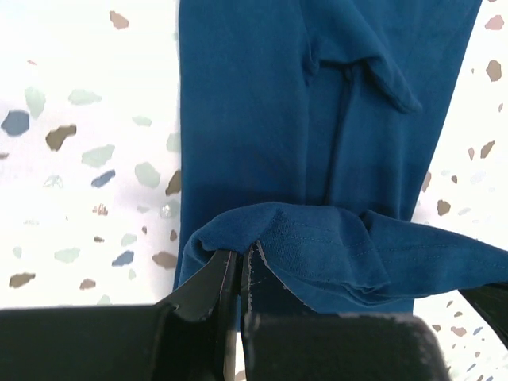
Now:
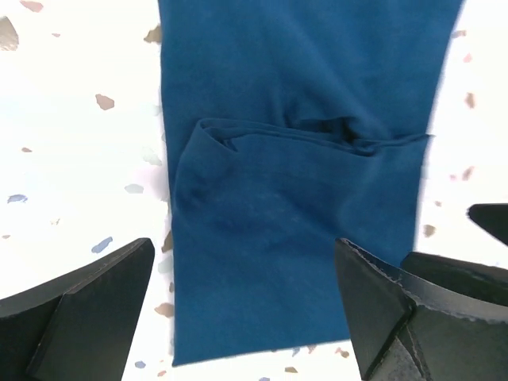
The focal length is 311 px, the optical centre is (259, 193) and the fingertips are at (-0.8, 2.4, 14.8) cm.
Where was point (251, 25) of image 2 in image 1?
out of view
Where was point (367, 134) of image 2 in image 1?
[389, 79]
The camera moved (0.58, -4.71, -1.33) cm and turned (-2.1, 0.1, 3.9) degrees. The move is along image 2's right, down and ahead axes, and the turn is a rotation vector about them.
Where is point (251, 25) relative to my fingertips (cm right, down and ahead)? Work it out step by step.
Match in image 1: out of view, so can't triangulate
Depth by eye ≈ 18.8 cm
Right of the camera = (x - centre x) × depth / focal length = (251 - 259) × 18.8 / 311 = -0.5 cm
Down from the camera = (y - centre y) × depth / focal length = (25 - 193) × 18.8 / 311 = -10.2 cm
From the fingertips = (right, down, depth) - fingertips = (-0.5, -10.2, 18.8) - (-0.8, 2.4, 14.8) = (0.3, -12.6, 4.0) cm
Would the fingertips close on that exact spot? no
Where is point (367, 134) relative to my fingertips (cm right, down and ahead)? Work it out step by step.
Match in image 1: (389, 79)
Lens distortion: small
Corrected for the turn = (389, 79) rotated by (2.1, -0.1, -3.9) degrees = (382, 57)
Disparity in y = 57 - 134 = -77 px
Pixels from centre = 57 - 193 = -136 px
Depth = (focal length × move down - pixels from centre × move ahead) / disparity = (311 × (-4.71) - (-136) × (-1.33)) / (-77) = (-1464.81 - 180.88) / (-77) = -1645.69 / (-77) = 21.4 cm
Right of the camera = (x - centre x) × depth / focal length = (367 - 259) × 21.4 / 311 = 7.4 cm
Down from the camera = (y - centre y) × depth / focal length = (134 - 193) × 21.4 / 311 = -4.1 cm
From the fingertips = (right, down, depth) - fingertips = (7.4, -4.1, 21.4) - (-0.8, 2.4, 14.8) = (8.2, -6.5, 6.6) cm
Would the fingertips close on that exact spot? no
